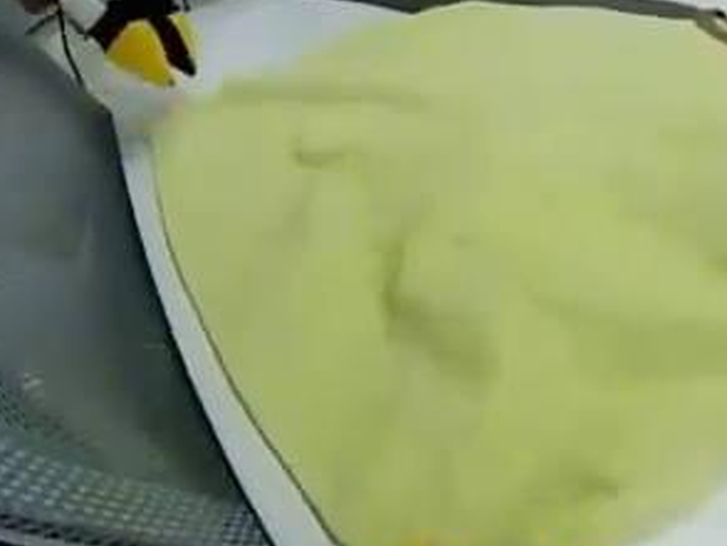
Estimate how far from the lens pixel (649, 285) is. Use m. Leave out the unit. 0.153
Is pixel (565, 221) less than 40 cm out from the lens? yes
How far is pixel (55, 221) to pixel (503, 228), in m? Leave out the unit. 0.199
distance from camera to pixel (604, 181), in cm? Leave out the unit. 19.8
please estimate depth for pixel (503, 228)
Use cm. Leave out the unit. 18.5
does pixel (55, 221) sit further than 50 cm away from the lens no
